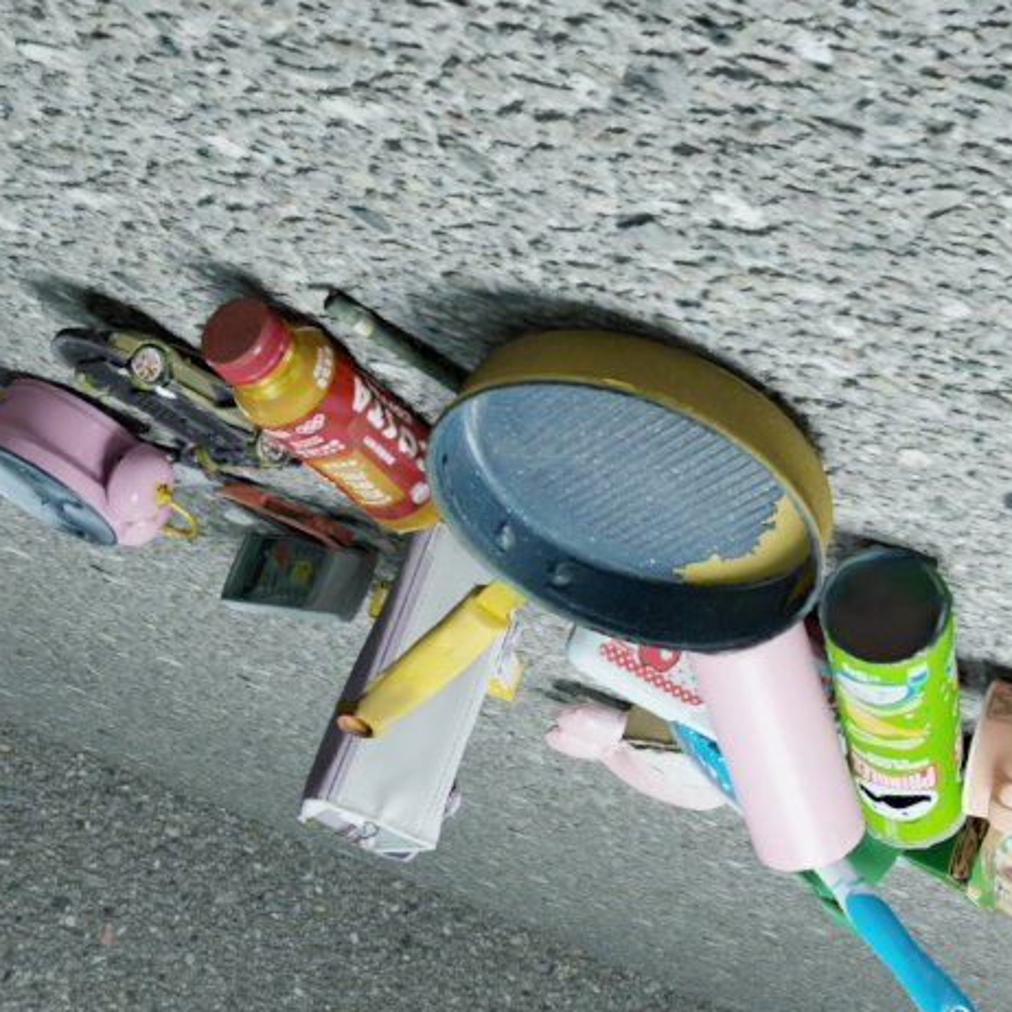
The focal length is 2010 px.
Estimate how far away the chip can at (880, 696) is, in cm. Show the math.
Edge pixels: (882, 544), (903, 849)
Real span across the view ≈ 17.0 cm
Apparent span = √((903 - 882)² + (849 - 544)²) = 306 px
Distance from the camera = focal length · real span / apparent span = 2010 · 17.0 / 306 = 111.7 cm
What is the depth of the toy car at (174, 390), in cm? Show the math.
Edge pixels: (63, 327), (287, 467)
Real span across the view ≈ 14.7 cm
Apparent span = √((287 - 63)² + (467 - 327)²) = 264 px
Distance from the camera = focal length · real span / apparent span = 2010 · 14.7 / 264 = 111.9 cm
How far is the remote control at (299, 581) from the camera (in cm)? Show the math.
Edge pixels: (231, 565), (372, 586)
Real span across the view ≈ 10.0 cm
Apparent span = √((372 - 231)² + (586 - 565)²) = 143 px
Distance from the camera = focal length · real span / apparent span = 2010 · 10.0 / 143 = 140.6 cm
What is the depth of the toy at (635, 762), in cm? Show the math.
Edge pixels: (555, 715), (727, 802)
Real span across the view ≈ 15.1 cm
Apparent span = √((727 - 555)² + (802 - 715)²) = 193 px
Distance from the camera = focal length · real span / apparent span = 2010 · 15.1 / 193 = 157.3 cm
